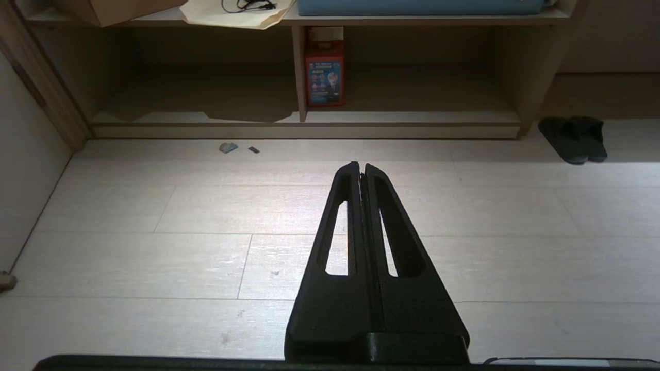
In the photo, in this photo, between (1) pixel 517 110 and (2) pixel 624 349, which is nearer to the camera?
(2) pixel 624 349

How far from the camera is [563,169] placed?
111.5 cm

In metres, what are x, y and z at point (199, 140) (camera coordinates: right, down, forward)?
(-0.494, -0.174, 1.251)

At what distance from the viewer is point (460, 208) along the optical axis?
0.998m

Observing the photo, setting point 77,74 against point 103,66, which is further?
point 103,66

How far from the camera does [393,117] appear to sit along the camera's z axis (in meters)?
1.217

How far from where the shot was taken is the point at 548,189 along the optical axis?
41.29 inches

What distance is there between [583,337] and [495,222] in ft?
1.101

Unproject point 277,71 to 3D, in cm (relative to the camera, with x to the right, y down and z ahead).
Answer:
(-23.7, -50.5, 145.9)

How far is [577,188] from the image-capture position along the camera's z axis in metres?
1.051

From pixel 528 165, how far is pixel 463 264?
509 mm

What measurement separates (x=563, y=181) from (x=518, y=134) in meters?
0.235

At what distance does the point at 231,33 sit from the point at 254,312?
1.180 metres

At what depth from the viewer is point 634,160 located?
3.750 feet

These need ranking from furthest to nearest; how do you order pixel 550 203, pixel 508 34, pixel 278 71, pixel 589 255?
1. pixel 278 71
2. pixel 508 34
3. pixel 550 203
4. pixel 589 255

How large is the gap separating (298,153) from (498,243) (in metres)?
0.691

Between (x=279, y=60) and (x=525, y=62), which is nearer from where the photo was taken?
(x=525, y=62)

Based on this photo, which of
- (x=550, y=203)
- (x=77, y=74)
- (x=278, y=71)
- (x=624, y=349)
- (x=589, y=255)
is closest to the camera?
(x=624, y=349)

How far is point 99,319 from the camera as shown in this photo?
768mm

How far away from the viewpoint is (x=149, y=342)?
0.727m

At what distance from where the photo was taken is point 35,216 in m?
0.991

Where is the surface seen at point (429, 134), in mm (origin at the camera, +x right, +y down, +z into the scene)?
(356, -194, 1226)

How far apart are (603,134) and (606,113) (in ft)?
0.541
